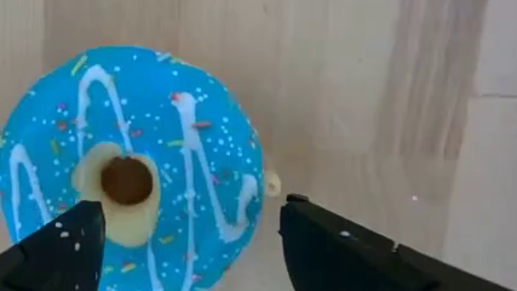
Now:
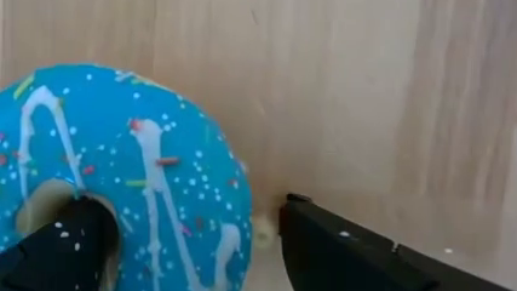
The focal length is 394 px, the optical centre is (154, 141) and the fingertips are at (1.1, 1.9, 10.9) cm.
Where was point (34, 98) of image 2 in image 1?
[89, 75]
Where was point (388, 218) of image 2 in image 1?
[368, 173]
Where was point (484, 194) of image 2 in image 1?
[443, 154]
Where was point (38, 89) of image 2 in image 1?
[92, 67]
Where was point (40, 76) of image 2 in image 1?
[93, 56]
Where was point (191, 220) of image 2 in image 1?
[220, 172]
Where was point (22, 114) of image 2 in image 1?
[79, 88]
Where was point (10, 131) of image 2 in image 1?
[69, 102]
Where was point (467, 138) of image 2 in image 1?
[433, 110]
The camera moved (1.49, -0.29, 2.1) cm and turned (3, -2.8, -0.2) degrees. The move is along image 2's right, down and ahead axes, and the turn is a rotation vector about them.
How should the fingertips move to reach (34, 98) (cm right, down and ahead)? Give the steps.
Match in image 1: (89, 75)
Lens distortion: small
Corrected for the turn = (89, 75) rotated by (-3, 2.8, 0.2) degrees = (109, 96)
Parallax in x = 109 − 34 = 75 px
Pixels from centre = 109 − 154 = -45 px
Depth = (focal length × move right − pixels from centre × move ahead) / parallax = (394 × 1.49 − (-45) × 2.1) / 75 = (587.06 − (-94.5)) / 75 = 681.56 / 75 = 9.1 cm
Right of the camera = (x − centre x) × depth / focal length = (34 − 154) × 9.1 / 394 = -2.8 cm
Down from the camera = (y − centre y) × depth / focal length = (98 − 141) × 9.1 / 394 = -1.0 cm
From the fingertips = (right, down, depth) − fingertips = (-2.8, -1.0, 9.1) − (1.1, 1.9, 10.9) = (-3.9, -2.9, -1.8) cm
Between the fingers? no
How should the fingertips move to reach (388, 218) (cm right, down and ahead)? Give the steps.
Match in image 1: (368, 173)
Lens distortion: small
Corrected for the turn = (368, 173) rotated by (-3, 2.8, 0.2) degrees = (395, 196)
Parallax in y = 196 − 218 = -22 px
Pixels from centre = 196 − 141 = 55 px
Depth = (focal length × move down − pixels from centre × move ahead) / parallax = (394 × (-0.29) − 55 × 2.1) / (-22) = (-114.26 − 115.5) / (-22) = -229.76 / (-22) = 10.4 cm
Right of the camera = (x − centre x) × depth / focal length = (388 − 154) × 10.4 / 394 = 6.2 cm
Down from the camera = (y − centre y) × depth / focal length = (218 − 141) × 10.4 / 394 = 2.0 cm
From the fingertips = (right, down, depth) − fingertips = (6.2, 2.0, 10.4) − (1.1, 1.9, 10.9) = (5.1, 0.1, -0.5) cm
Between the fingers? no
